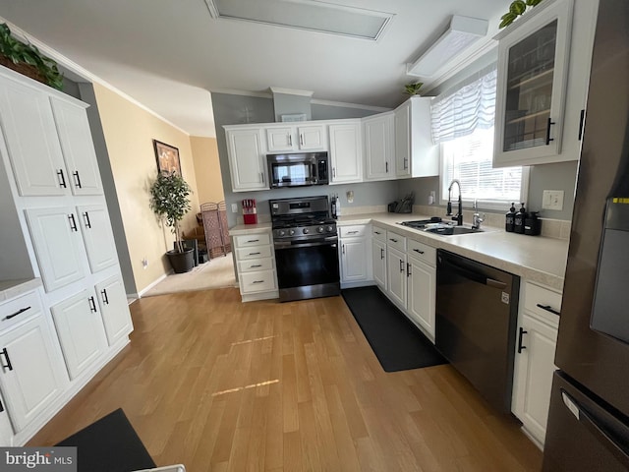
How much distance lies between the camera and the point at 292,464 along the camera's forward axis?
1.30 m

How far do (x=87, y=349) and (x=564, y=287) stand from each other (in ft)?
9.57

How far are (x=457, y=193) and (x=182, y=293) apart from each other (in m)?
3.80

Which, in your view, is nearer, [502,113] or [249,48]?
[502,113]

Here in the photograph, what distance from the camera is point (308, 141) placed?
10.8 feet

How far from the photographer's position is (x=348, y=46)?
230cm

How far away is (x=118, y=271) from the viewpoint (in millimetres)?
2443

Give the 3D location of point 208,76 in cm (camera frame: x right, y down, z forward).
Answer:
(-124, -188, 303)

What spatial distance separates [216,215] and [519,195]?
5.09 metres

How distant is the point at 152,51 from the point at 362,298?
3.44 metres

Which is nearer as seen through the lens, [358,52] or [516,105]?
[516,105]

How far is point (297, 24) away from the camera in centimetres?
202

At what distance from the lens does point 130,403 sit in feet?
5.80

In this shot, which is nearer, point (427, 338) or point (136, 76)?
point (427, 338)

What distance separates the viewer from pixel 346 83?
303 centimetres

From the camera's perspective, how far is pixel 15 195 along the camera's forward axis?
5.14 ft

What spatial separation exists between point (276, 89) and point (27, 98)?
94.0 inches

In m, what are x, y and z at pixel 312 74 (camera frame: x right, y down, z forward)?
(-0.03, -1.80, 2.87)

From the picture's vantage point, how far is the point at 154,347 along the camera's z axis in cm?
242

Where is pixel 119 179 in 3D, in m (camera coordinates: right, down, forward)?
(-2.64, -0.76, 3.49)

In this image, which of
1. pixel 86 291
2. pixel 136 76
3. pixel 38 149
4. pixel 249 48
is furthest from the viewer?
pixel 136 76

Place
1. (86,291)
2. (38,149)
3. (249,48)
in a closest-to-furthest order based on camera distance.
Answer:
(38,149) → (86,291) → (249,48)

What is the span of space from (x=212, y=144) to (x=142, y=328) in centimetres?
512
